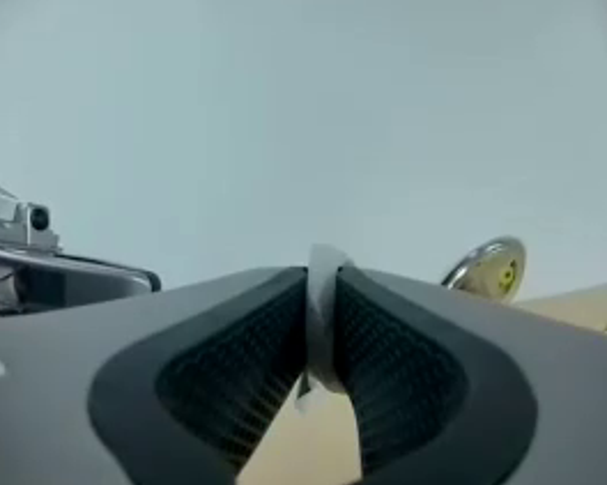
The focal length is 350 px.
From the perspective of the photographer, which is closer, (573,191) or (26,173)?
(573,191)

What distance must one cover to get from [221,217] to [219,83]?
42.7 centimetres

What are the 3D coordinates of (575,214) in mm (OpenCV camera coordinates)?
(802, -21, 893)

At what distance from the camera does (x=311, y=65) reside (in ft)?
3.11

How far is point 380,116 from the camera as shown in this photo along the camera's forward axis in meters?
0.95

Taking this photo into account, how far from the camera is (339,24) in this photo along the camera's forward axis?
0.90 metres

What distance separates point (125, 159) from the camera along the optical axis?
1125 millimetres

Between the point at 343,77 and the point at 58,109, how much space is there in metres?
1.11

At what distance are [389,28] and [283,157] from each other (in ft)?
1.70

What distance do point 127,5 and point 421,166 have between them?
3.932 ft

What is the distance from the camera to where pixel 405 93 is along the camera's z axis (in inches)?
36.12

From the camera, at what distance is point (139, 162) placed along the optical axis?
1.12 meters

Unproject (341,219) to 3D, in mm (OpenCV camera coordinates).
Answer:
(111, -64, 1038)

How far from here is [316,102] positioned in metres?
0.97

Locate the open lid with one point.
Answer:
(488, 267)

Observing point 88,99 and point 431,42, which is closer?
point 431,42

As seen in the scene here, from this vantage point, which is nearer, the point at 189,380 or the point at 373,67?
the point at 189,380

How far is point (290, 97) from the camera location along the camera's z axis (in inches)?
38.63
